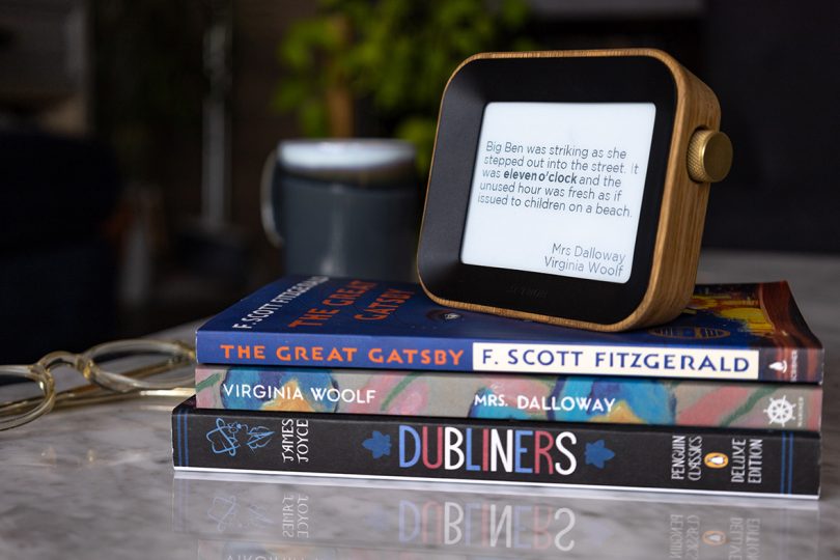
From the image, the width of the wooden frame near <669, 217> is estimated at 9.4 cm.
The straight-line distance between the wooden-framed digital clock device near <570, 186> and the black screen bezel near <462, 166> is 5.0 cm.
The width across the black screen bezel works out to 9.3 cm.
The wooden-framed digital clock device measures 10.3 cm across.
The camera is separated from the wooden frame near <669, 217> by 44.6 cm.
